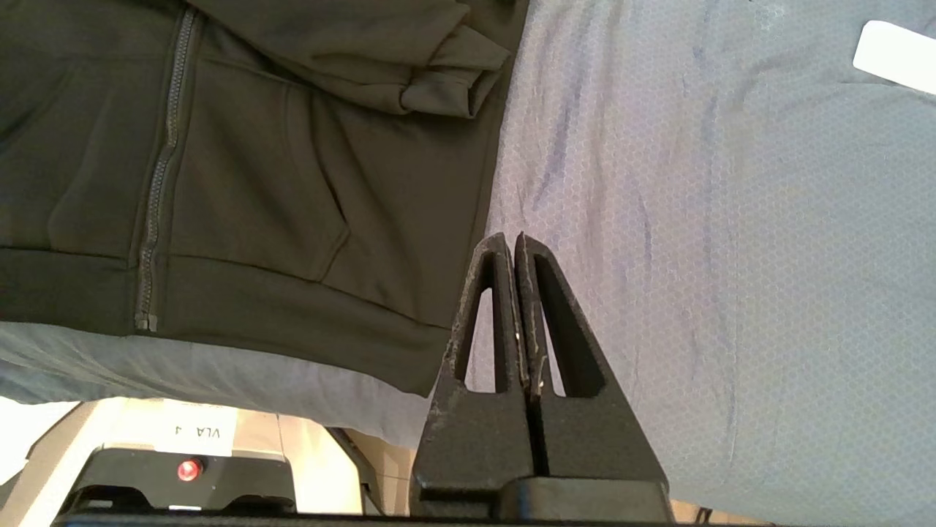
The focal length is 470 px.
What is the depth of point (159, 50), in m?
0.35
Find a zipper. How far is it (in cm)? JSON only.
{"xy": [144, 317], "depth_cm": 32.3}
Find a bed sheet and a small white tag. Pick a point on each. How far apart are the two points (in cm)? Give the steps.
Bed sheet: pixel (716, 163), depth ~ 37.1 cm
Small white tag: pixel (199, 425), depth ~ 71.1 cm
Offset in the image plane ~ 69.0 cm
Depth offset = 71.1 - 37.1 = 34.0 cm
Distance = sqrt(offset in the image plane**2 + depth offset**2) = sqrt(69.0**2 + 34.0**2) = 76.9 cm
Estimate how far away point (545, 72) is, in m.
0.37
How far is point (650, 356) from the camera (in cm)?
33.8
